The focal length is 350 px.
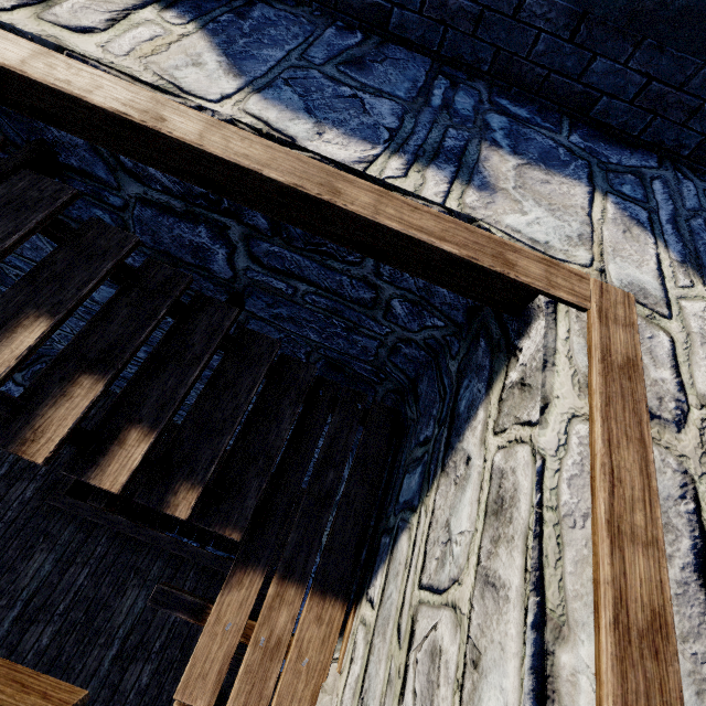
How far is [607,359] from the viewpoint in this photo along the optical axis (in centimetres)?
141

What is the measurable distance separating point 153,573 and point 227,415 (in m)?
4.90

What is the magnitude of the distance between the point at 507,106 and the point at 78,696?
10.9 ft

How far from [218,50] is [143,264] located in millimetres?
1353

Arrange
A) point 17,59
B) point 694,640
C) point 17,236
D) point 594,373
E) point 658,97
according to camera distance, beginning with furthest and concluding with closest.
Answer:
point 658,97, point 17,236, point 17,59, point 594,373, point 694,640

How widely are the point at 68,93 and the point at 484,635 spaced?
258 cm

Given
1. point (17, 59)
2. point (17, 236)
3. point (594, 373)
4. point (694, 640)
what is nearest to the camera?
point (694, 640)

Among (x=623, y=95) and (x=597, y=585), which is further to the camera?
(x=623, y=95)

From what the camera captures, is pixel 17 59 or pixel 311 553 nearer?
pixel 17 59

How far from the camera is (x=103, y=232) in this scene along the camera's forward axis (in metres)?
2.25

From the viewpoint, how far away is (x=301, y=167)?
1.58 meters

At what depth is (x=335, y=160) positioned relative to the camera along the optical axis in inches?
67.3

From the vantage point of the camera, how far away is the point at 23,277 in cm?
200

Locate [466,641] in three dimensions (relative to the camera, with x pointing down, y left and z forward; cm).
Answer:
(95, -37, 116)

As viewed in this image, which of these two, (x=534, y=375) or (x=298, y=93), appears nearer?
(x=534, y=375)

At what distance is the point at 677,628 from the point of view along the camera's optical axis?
101cm

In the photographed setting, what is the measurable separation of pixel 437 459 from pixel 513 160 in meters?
1.79

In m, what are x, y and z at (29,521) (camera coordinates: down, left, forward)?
(2.64, 5.09, 5.55)

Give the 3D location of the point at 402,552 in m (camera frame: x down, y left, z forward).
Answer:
(1.13, -0.28, 2.01)

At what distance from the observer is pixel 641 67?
216 cm

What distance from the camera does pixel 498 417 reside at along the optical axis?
5.08 feet

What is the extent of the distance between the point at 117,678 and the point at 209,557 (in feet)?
5.74

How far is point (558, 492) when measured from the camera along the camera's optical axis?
1136 millimetres
